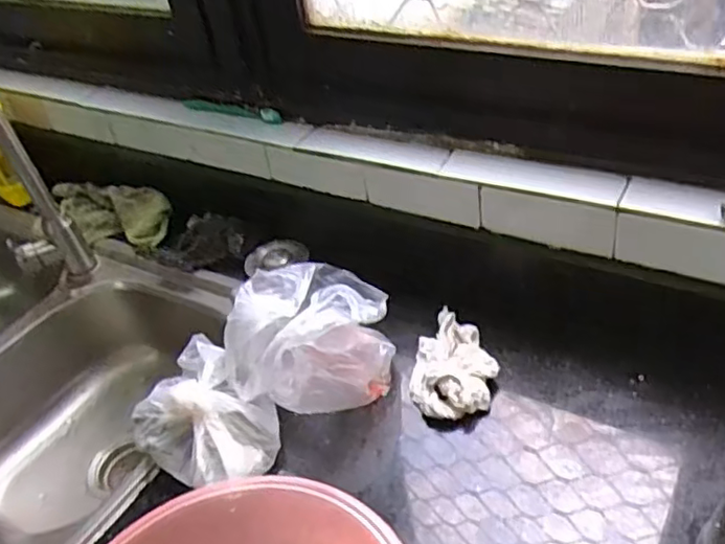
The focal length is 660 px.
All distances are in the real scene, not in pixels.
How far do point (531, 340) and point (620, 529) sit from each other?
23.2 cm

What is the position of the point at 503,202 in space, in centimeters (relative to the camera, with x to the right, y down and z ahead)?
(15.7, -7.7, 72.9)

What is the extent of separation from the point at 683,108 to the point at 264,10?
0.509 metres

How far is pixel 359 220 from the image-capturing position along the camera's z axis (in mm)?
863

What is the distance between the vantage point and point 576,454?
24.45 inches

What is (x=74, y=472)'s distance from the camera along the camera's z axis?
37.69 inches

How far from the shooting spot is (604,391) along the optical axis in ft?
2.194

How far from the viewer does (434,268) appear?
0.814 meters

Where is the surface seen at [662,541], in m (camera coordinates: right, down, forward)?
(0.251, 0.226, 0.539)

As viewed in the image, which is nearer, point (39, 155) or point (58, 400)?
point (58, 400)

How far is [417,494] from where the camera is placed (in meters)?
0.617

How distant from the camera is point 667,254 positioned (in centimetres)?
65.2

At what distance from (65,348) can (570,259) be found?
714 millimetres

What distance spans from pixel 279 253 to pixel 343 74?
0.252 m

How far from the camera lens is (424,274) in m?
0.833

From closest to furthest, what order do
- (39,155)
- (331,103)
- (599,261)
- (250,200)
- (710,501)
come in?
(710,501) → (599,261) → (331,103) → (250,200) → (39,155)

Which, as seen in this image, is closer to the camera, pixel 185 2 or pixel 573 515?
pixel 573 515

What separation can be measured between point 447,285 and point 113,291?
0.451 meters

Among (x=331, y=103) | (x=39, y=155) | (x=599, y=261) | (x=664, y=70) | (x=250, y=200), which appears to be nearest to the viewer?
(x=664, y=70)

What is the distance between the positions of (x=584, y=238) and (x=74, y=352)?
0.732 meters

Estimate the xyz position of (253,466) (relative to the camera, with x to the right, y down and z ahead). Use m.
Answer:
(-0.103, 0.185, 0.643)

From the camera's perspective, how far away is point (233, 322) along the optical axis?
2.253 ft
